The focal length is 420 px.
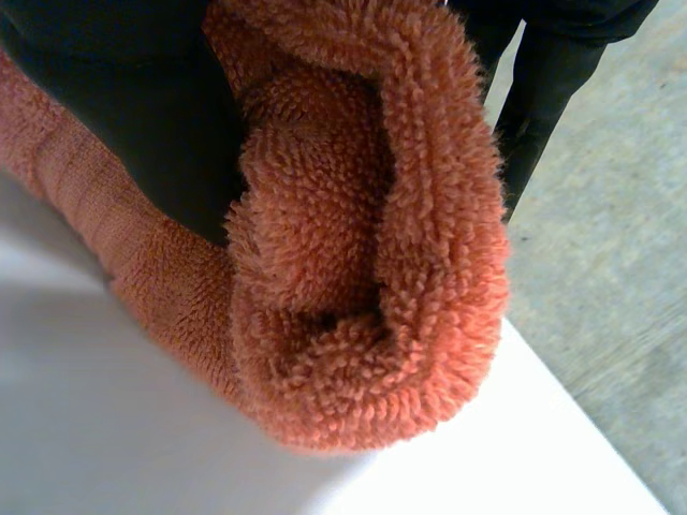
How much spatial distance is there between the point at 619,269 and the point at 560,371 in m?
0.16

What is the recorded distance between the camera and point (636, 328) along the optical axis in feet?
1.73

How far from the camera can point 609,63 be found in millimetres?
639

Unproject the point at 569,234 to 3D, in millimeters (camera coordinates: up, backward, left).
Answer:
(28, -609, -332)

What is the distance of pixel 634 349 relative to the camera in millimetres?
523

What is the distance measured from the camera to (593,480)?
1.083ft

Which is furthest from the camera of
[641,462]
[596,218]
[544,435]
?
[596,218]

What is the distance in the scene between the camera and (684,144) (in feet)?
1.80

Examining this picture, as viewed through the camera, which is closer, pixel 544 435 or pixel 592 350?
pixel 544 435

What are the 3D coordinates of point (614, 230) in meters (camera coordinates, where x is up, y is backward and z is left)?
(0.033, -0.573, -0.376)

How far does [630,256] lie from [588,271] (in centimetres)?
5.3

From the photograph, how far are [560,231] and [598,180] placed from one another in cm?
8.7

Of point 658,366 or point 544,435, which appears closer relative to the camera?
point 544,435

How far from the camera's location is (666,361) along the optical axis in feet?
1.64

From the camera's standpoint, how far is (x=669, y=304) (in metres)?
0.51

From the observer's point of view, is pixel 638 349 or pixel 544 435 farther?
pixel 638 349

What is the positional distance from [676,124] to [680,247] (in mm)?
171

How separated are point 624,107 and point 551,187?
0.15 metres

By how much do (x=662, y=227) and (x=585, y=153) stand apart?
153 mm

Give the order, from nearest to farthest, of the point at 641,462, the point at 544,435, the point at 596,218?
the point at 544,435, the point at 641,462, the point at 596,218

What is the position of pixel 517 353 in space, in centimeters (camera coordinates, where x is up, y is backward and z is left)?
(-11.4, -48.3, -20.4)

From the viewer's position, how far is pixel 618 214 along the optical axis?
0.58 meters

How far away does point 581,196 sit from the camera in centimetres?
61.3
